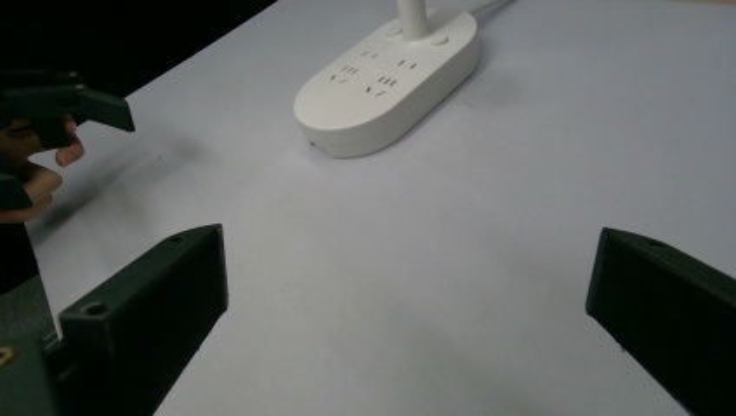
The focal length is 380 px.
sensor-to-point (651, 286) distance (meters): 0.074
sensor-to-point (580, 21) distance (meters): 0.324
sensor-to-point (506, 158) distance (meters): 0.250
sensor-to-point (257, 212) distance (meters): 0.284
